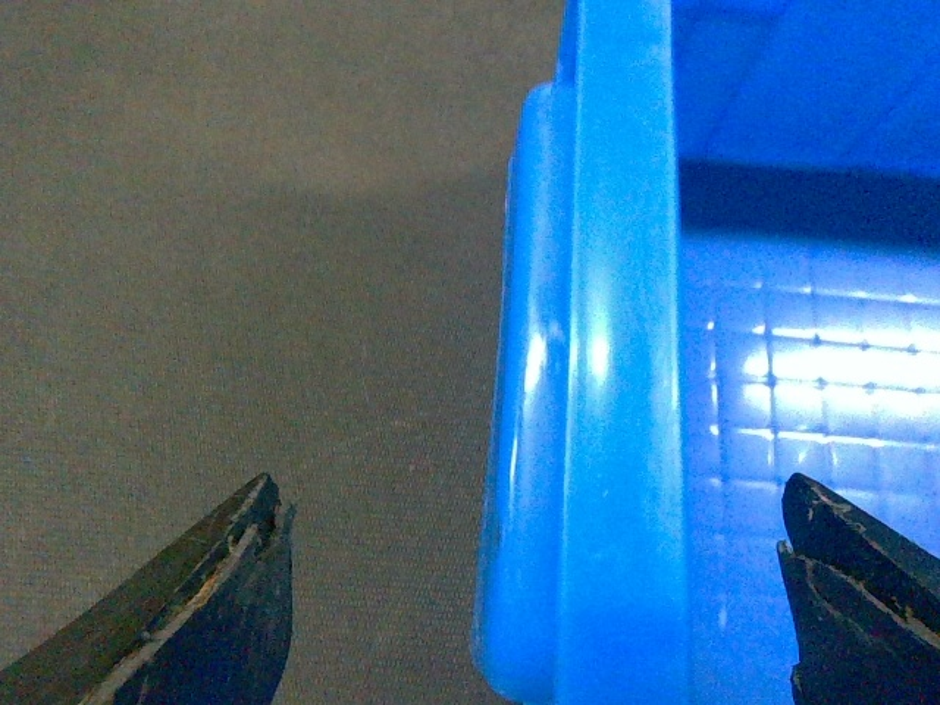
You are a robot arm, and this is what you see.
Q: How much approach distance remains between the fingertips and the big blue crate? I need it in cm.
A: 14.5 cm
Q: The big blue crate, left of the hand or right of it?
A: right
